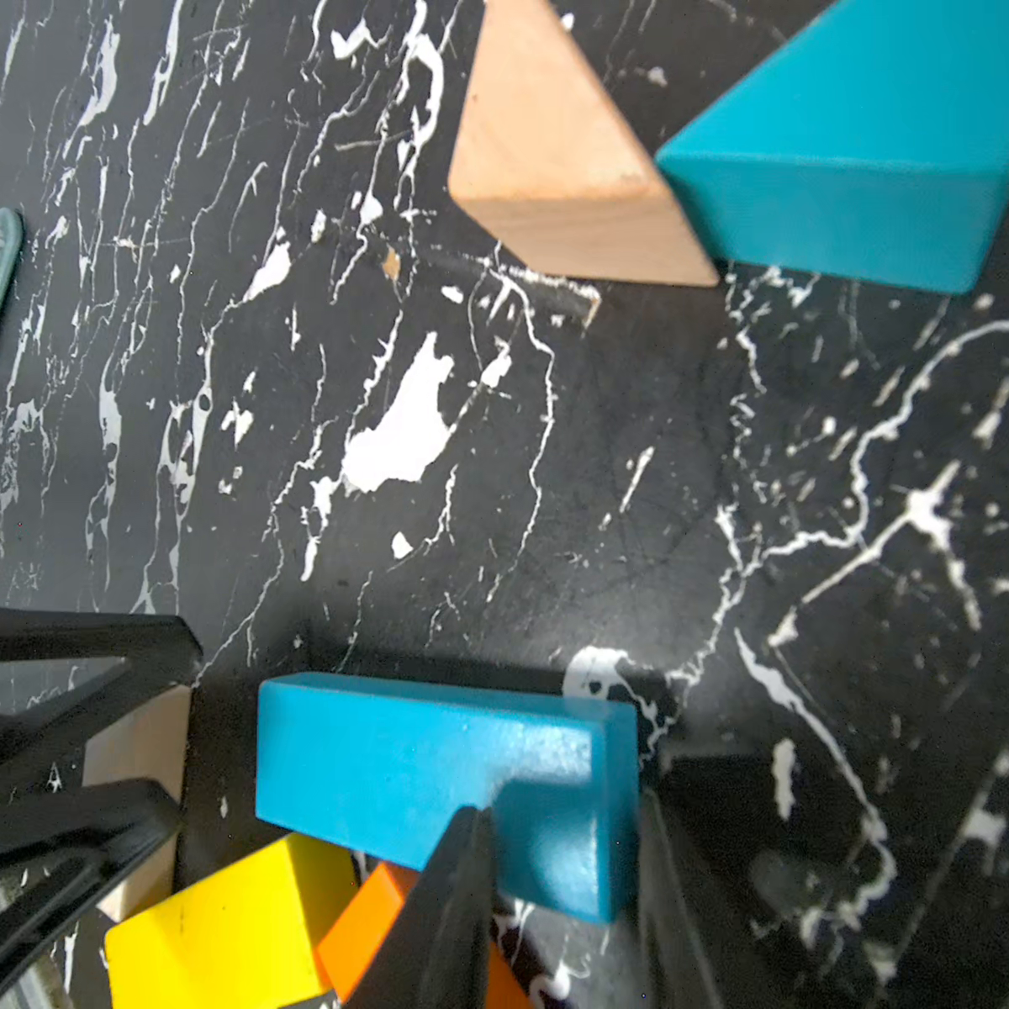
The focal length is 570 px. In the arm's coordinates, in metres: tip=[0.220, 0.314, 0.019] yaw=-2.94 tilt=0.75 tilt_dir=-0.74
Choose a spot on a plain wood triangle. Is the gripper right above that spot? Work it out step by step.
Plain wood triangle: at (555, 176)
Spot straight below the gripper: (572, 833)
Gap right in the picture ≈ 0.008 m, after correcting for the viewing angle (in raw pixels, the point is left of the landing spot)
Gap up in the picture ≈ 0.096 m
Picture right, in the arm's axes = (cos(yaw), sin(yaw)) = (cos(-2.94), sin(-2.94)) = (-0.980, -0.200)
Picture up, in the arm's axes = (-sin(yaw), cos(yaw)) = (0.200, -0.980)
Move = gap right × picture right + gap up × picture up = 0.008 × (-0.980, -0.200) + 0.096 × (0.200, -0.980) = (0.011, -0.096) m
New position = tip + move = (0.220, 0.314) + (0.011, -0.096) = (0.231, 0.218) m
Distance to move = √(0.011² + (-0.096)²) = 0.097 m
Lined up (within 0.02 m)? 0.097 ≥ 0.02, so no
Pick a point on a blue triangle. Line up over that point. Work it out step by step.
Blue triangle: at (847, 166)
Spot straight below the gripper: (572, 833)
Gap right in the picture ≈ 0.048 m
Gap up in the picture ≈ 0.083 m
Picture right, in the arm's axes = (cos(yaw), sin(yaw)) = (cos(-2.94), sin(-2.94)) = (-0.980, -0.200)
Picture up, in the arm's axes = (-sin(yaw), cos(yaw)) = (0.200, -0.980)
Move = gap right × picture right + gap up × picture up = 0.048 × (-0.980, -0.200) + 0.083 × (0.200, -0.980) = (-0.030, -0.091) m
New position = tip + move = (0.220, 0.314) + (-0.030, -0.091) = (0.190, 0.223) m
Distance to move = √((-0.030)² + (-0.091)²) = 0.096 m
Lined up before the move (within 0.02 m)? 0.096 ≥ 0.02, so no
